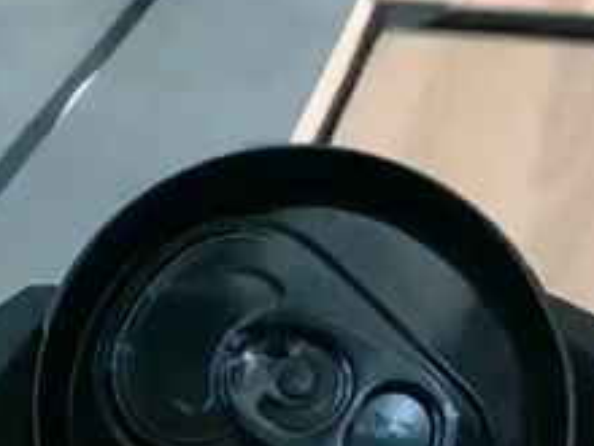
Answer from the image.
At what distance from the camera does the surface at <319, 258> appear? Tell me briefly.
9.8 cm or so.

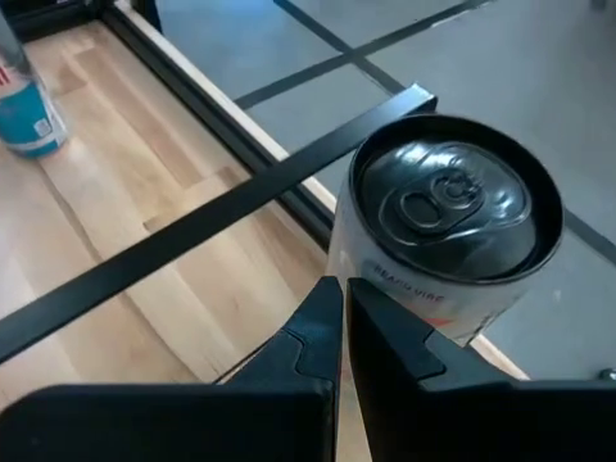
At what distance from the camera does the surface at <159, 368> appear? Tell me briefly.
27.1 cm or so.

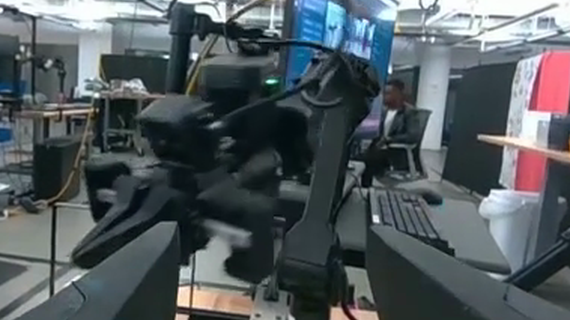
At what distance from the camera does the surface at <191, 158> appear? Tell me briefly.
36.0 cm or so.

